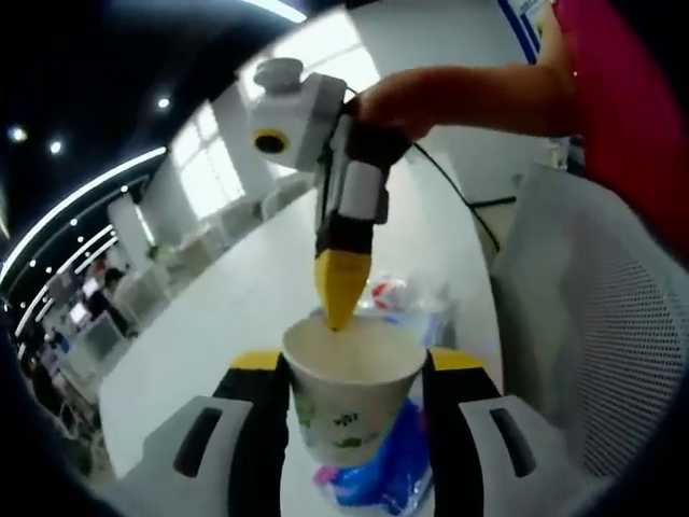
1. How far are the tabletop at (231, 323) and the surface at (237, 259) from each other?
54.0 cm
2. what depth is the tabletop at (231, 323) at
48.5 cm
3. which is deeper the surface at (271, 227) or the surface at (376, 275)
the surface at (271, 227)
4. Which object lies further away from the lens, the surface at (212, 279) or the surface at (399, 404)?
the surface at (212, 279)
